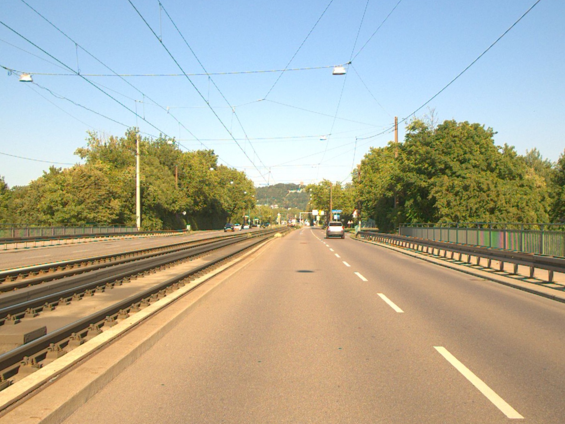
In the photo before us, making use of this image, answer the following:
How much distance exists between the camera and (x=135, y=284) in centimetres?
1520

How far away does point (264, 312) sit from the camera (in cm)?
1085

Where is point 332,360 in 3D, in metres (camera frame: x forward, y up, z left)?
(7.17, -1.55, -0.55)

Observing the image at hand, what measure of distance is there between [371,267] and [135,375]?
50.0ft

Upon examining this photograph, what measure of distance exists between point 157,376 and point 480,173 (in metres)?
51.5

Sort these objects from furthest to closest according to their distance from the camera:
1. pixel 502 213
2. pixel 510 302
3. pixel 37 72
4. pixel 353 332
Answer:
pixel 502 213, pixel 37 72, pixel 510 302, pixel 353 332

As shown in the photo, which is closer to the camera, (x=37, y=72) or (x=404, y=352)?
(x=404, y=352)

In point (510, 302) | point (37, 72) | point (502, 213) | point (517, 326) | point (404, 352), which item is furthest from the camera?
point (502, 213)

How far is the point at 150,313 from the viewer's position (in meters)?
9.75

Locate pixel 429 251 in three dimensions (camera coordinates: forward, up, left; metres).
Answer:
(30.60, -1.78, -6.97)

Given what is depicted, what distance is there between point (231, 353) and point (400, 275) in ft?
38.1

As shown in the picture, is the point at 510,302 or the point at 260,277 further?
the point at 260,277

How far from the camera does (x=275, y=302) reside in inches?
479

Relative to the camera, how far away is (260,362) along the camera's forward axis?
7.19m

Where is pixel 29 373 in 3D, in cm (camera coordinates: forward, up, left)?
(659, -152, 249)

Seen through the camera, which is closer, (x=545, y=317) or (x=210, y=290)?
(x=545, y=317)

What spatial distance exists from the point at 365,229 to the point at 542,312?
4873 centimetres

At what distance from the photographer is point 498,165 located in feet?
183

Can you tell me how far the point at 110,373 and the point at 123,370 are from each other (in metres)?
0.52

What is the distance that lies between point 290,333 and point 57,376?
3693mm

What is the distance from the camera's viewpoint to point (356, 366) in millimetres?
6961

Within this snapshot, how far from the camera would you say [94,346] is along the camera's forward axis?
24.3ft

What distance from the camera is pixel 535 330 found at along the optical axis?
9291 millimetres
